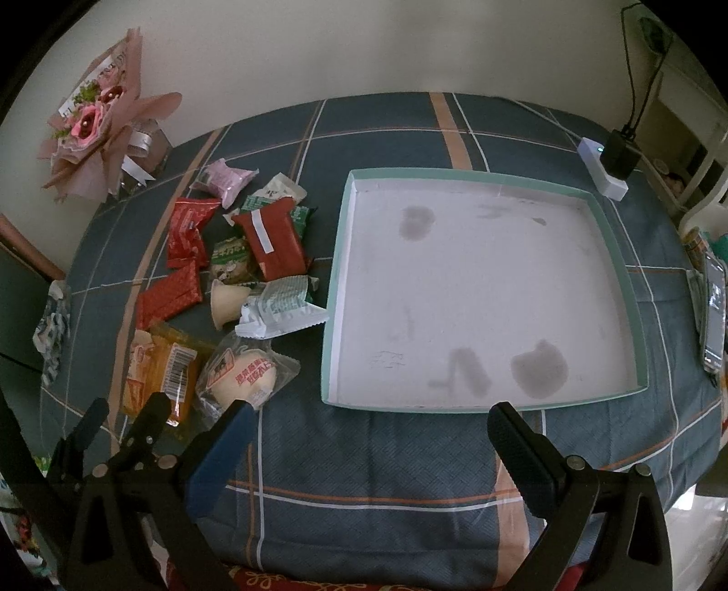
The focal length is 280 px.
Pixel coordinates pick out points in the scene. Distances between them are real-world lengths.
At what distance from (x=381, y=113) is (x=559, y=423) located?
0.46m

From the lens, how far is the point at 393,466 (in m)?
0.19

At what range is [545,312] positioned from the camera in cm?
21.3

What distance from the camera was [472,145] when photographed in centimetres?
30.1

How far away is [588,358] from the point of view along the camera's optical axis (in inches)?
7.60

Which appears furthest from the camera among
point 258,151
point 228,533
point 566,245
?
point 258,151

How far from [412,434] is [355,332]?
93mm

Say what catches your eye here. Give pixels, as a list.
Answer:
- shallow white teal-rimmed tray [605,237]

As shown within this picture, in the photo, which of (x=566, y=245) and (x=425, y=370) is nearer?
(x=425, y=370)

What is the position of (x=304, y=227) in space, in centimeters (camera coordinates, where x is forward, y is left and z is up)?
(25.8, 6.3, 9.0)

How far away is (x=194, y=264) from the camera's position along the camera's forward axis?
0.27 m

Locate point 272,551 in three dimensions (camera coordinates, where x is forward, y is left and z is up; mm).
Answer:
(163, 80, -193)

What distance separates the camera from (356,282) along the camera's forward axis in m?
0.24

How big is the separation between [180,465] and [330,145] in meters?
0.39

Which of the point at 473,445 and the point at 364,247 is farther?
the point at 364,247

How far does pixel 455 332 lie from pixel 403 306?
48mm

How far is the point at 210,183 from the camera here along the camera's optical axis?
0.961 ft

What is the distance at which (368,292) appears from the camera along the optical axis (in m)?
0.24
